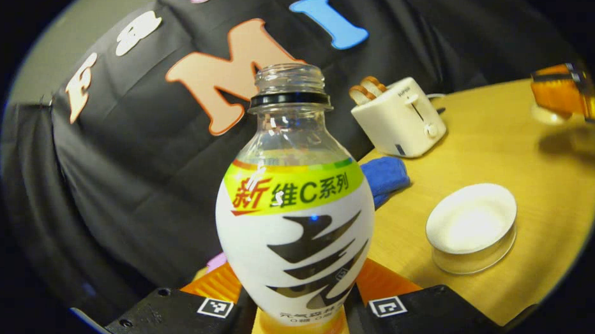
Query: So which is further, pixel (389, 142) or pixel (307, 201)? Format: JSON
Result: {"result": "pixel (389, 142)"}
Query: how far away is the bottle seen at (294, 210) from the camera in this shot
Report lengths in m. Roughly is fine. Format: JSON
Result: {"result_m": 0.06}
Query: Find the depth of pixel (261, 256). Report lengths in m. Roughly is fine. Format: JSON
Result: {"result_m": 0.07}
